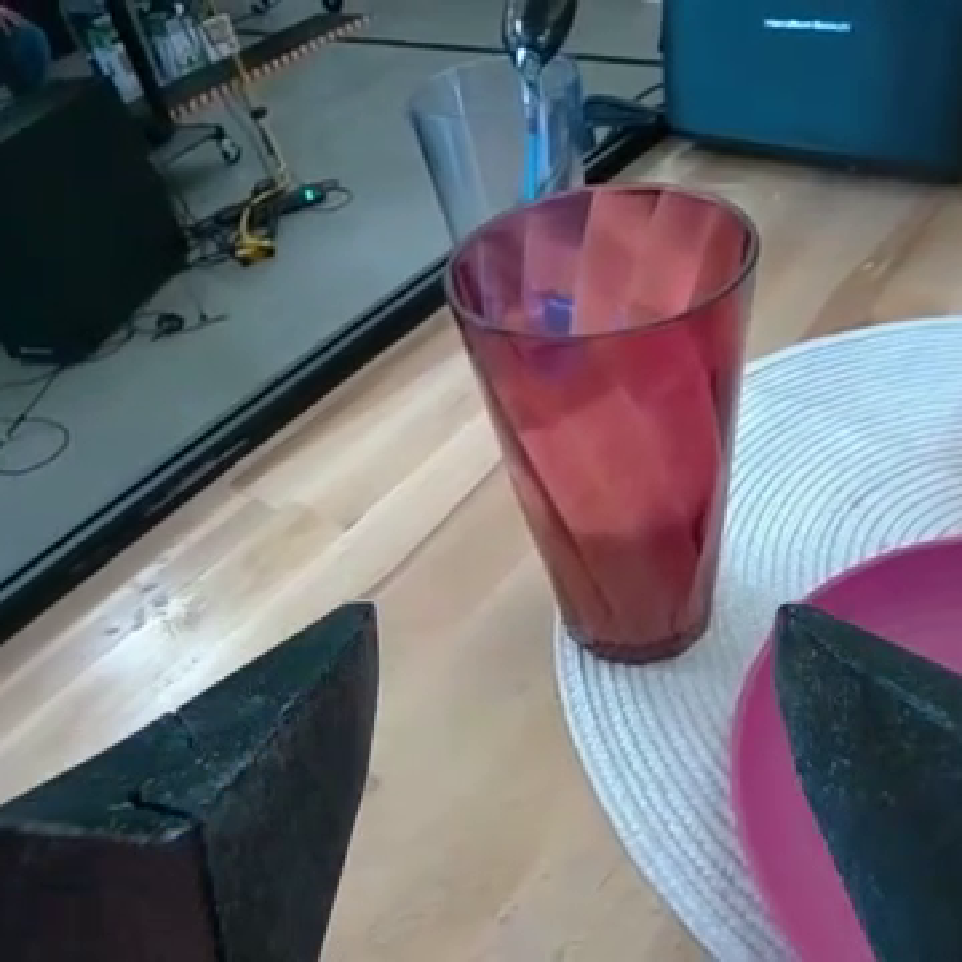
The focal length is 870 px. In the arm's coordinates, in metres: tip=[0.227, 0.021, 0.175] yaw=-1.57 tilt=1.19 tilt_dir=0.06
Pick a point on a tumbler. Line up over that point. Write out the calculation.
Tumbler: pixel (602, 402)
Going straight down, the gripper lands: below the picture
Gap right in the picture ≈ 0.010 m
Gap up in the picture ≈ 0.121 m
Picture right, in the arm's axes = (cos(yaw), sin(yaw)) = (cos(-1.57), sin(-1.57)) = (0.001, -1.000)
Picture up, in the arm's axes = (-sin(yaw), cos(yaw)) = (1.000, 0.001)
Move = gap right × picture right + gap up × picture up = 0.010 × (0.001, -1.000) + 0.121 × (1.000, 0.001) = (0.121, -0.010) m
New position = tip + move = (0.227, 0.021) + (0.121, -0.010) = (0.348, 0.011) m
Length of the move = √(0.121² + (-0.010)²) = 0.121 m
Lined up before moving (within 0.02 m)? 0.121 ≥ 0.02, so no
